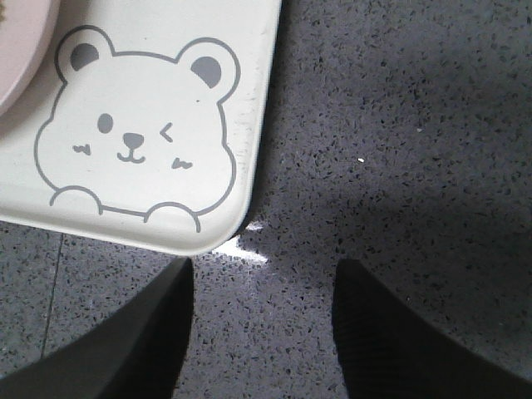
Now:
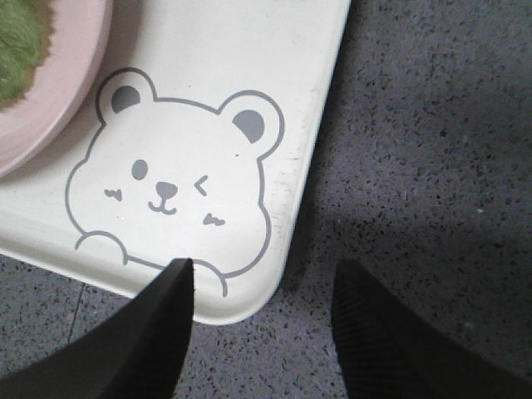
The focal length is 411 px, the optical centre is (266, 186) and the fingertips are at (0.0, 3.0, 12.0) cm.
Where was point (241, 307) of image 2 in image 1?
[213, 240]
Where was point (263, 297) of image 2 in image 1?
[233, 226]
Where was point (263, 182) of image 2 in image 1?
[225, 124]
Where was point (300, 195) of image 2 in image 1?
[259, 131]
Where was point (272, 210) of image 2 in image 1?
[235, 148]
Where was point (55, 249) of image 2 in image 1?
[30, 207]
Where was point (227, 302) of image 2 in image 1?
[200, 236]
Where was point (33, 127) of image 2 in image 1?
out of view
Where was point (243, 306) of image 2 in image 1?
[215, 239]
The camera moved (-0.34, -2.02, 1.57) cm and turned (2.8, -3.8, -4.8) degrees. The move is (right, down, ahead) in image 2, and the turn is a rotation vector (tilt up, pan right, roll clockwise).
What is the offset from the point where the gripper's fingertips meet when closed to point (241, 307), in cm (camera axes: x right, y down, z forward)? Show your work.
In image 1: (213, 240)
Lens distortion: small
With the camera's turn undone = (213, 240) rotated by (-2.8, 3.8, 4.8) degrees = (235, 257)
Parallax in y = 257 - 307 = -50 px
Pixels from centre = 257 - 186 = 71 px
Depth = (focal length * move down - pixels from centre * move ahead) / parallax = (411 * (-2.02) - 71 * 1.57) / (-50) = (-830.22 - 111.47) / (-50) = -941.69 / (-50) = 18.8 cm
Right of the camera = (x - centre x) * depth / focal length = (241 - 266) * 18.8 / 411 = -1.1 cm
Down from the camera = (y - centre y) * depth / focal length = (307 - 186) * 18.8 / 411 = 5.5 cm
From the fingertips = (right, down, depth) - fingertips = (-1.1, 5.5, 18.8) - (0.0, 3.0, 12.0) = (-1.1, 2.5, 6.8) cm
If I closed now, would that point be between the fingertips? no
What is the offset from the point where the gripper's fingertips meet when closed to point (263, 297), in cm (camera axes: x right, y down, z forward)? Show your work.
In image 1: (233, 226)
Lens distortion: small
With the camera's turn undone = (233, 226) rotated by (-2.8, 3.8, 4.8) degrees = (256, 244)
Parallax in y = 244 - 297 = -53 px
Pixels from centre = 244 - 186 = 58 px
Depth = (focal length * move down - pixels from centre * move ahead) / parallax = (411 * (-2.02) - 58 * 1.57) / (-53) = (-830.22 - 91.06) / (-53) = -921.28 / (-53) = 17.4 cm
Right of the camera = (x - centre x) * depth / focal length = (263 - 266) * 17.4 / 411 = -0.1 cm
Down from the camera = (y - centre y) * depth / focal length = (297 - 186) * 17.4 / 411 = 4.7 cm
From the fingertips = (right, down, depth) - fingertips = (-0.1, 4.7, 17.4) - (0.0, 3.0, 12.0) = (-0.1, 1.7, 5.4) cm
If I closed now, would that point be between the fingertips? no
